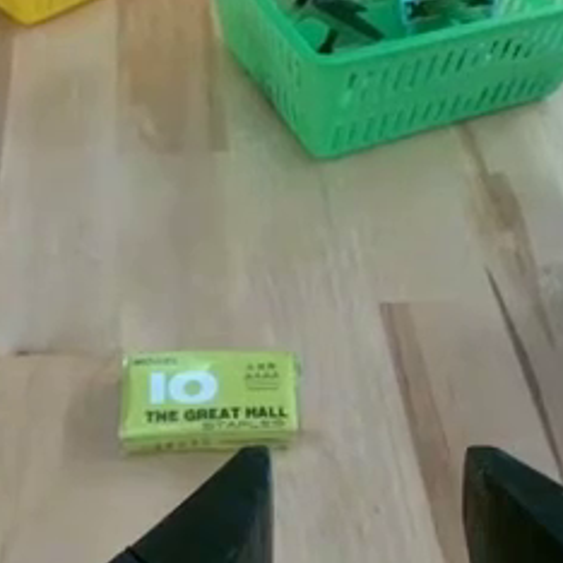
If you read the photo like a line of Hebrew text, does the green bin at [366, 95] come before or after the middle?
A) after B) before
B) before
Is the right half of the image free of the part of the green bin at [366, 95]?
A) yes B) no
B) no
